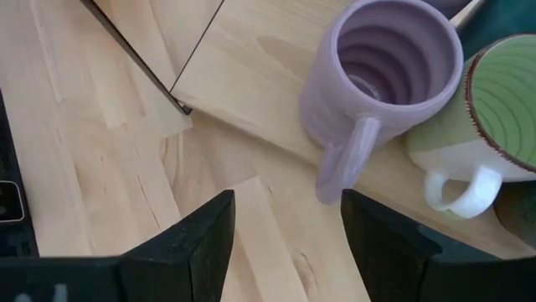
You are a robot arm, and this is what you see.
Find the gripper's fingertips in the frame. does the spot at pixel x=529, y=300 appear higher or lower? lower
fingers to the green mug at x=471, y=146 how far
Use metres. 0.123
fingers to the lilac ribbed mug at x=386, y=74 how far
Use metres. 0.153
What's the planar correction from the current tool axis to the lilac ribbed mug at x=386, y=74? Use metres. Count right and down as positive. [0.082, -0.040]
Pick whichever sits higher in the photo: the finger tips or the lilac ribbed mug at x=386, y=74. the lilac ribbed mug at x=386, y=74
